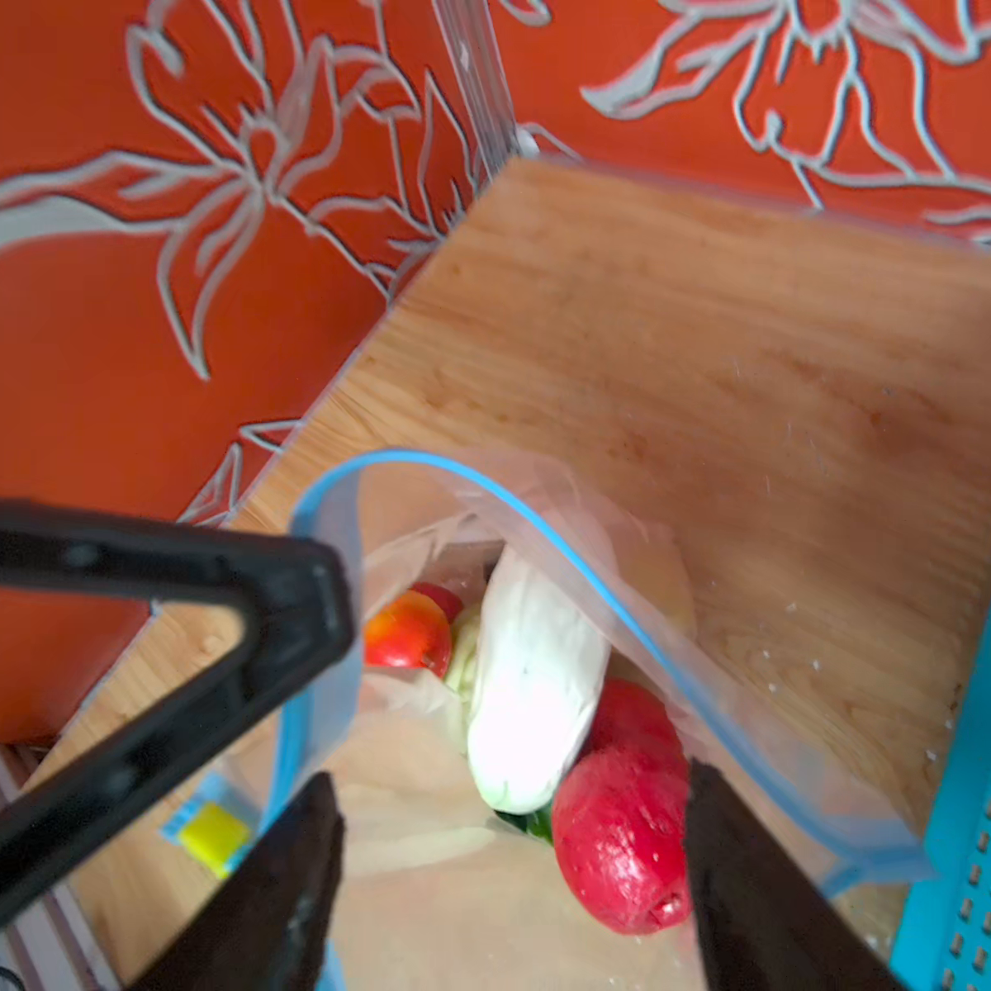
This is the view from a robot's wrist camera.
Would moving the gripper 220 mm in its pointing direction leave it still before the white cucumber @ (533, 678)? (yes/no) no
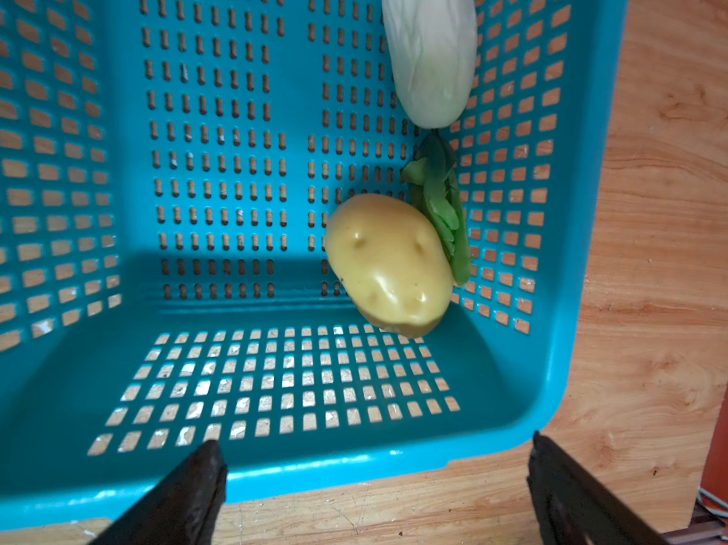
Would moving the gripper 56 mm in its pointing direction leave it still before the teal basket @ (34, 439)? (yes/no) no
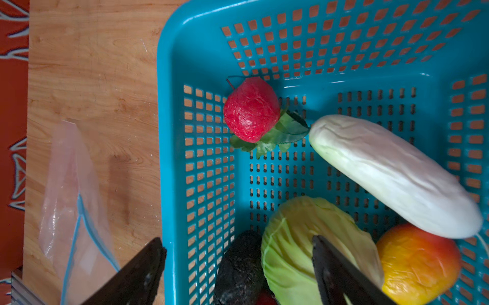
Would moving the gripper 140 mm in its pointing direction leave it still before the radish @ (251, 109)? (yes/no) no
